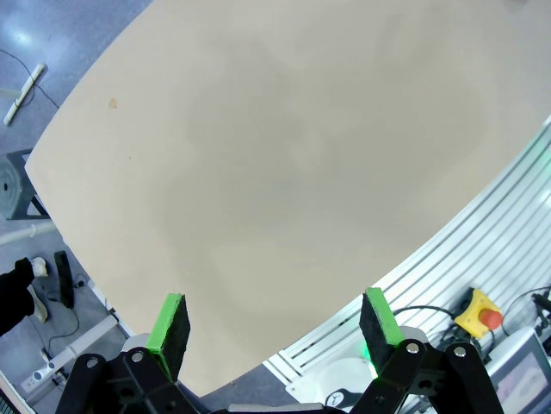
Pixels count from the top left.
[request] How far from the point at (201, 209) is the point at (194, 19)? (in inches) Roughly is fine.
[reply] It's about 12 inches.
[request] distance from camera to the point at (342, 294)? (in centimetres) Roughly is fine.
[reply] About 46 centimetres from the camera.
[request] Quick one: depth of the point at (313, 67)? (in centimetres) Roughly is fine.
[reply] The depth is 42 centimetres.
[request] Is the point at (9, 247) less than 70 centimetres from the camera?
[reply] No.
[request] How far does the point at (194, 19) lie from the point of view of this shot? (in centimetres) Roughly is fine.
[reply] I'd estimate 43 centimetres.
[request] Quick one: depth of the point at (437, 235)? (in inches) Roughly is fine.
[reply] 22 inches.
